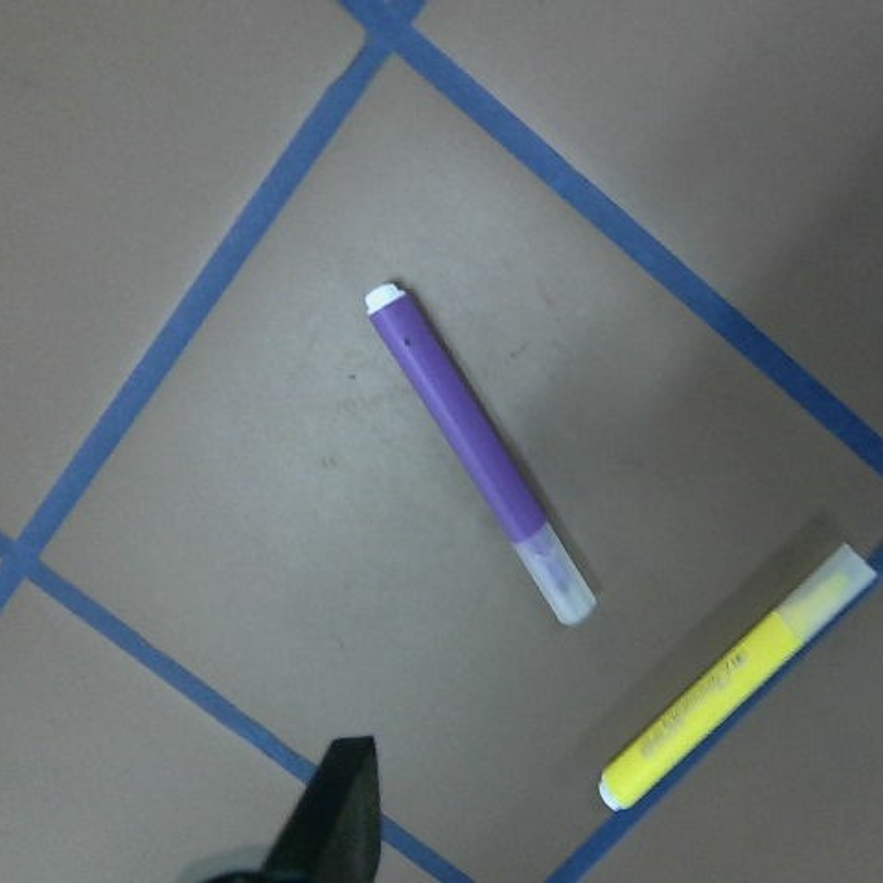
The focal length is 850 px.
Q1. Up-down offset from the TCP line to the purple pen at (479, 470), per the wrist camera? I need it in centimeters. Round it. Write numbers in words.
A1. up three centimetres

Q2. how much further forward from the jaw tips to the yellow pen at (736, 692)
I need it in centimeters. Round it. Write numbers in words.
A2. fifteen centimetres

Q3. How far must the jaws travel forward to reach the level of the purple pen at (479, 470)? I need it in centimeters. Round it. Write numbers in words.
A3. fourteen centimetres

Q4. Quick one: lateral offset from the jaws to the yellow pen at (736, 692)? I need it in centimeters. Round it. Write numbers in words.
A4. right five centimetres

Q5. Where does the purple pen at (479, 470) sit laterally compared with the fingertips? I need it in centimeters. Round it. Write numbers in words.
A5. left four centimetres

